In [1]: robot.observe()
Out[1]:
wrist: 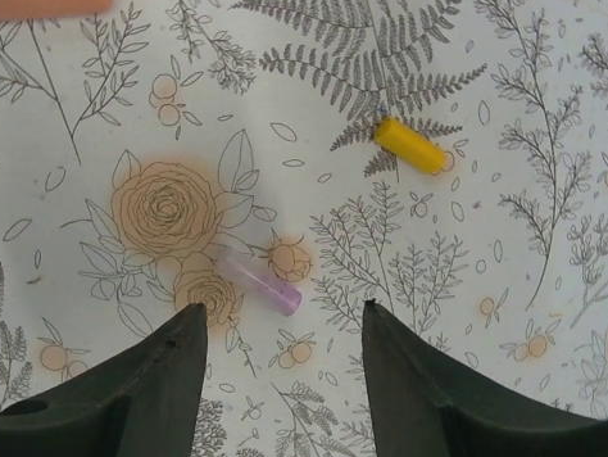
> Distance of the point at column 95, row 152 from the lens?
~7.5in
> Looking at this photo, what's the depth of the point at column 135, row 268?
~8.0in
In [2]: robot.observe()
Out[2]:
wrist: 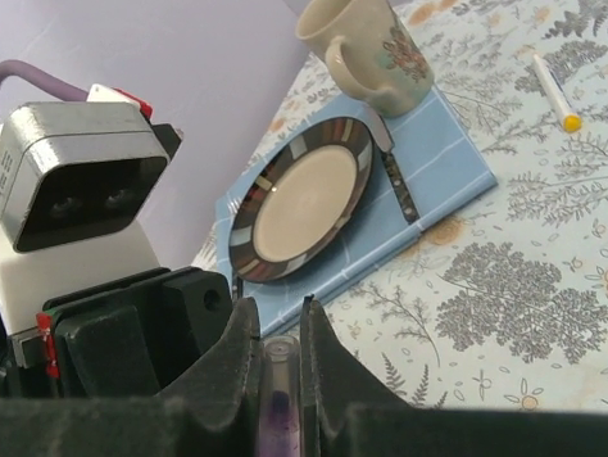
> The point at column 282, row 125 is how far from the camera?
~30.1in
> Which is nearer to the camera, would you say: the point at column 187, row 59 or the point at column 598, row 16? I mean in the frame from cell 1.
the point at column 187, row 59
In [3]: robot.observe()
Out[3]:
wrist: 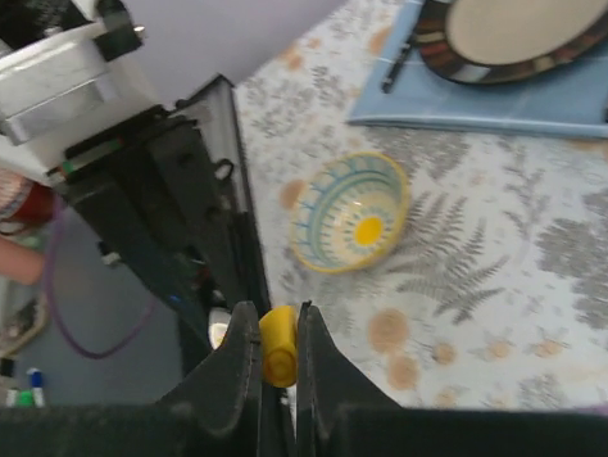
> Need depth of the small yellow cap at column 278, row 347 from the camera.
~4.4in
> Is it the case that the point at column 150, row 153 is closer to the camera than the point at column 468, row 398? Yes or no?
yes
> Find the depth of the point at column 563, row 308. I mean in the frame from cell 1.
~10.5in
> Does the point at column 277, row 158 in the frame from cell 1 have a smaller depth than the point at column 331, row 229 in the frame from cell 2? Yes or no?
yes
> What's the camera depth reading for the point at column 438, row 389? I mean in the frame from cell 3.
~15.8in
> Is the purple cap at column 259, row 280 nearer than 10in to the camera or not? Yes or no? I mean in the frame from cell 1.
yes
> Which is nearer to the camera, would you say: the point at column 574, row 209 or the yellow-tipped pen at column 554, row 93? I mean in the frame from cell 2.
the point at column 574, row 209
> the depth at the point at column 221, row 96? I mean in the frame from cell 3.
~30.8in
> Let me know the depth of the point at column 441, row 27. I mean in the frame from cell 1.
~8.5in
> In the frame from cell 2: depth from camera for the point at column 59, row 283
~6.3in
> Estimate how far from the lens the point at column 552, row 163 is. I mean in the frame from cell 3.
~17.0in
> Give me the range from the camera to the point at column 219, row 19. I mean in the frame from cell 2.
~31.9in
